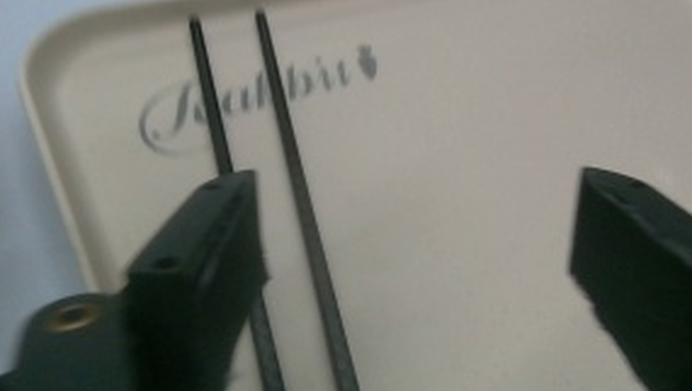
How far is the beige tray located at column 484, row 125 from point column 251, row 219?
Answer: 5.7 inches
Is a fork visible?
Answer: no
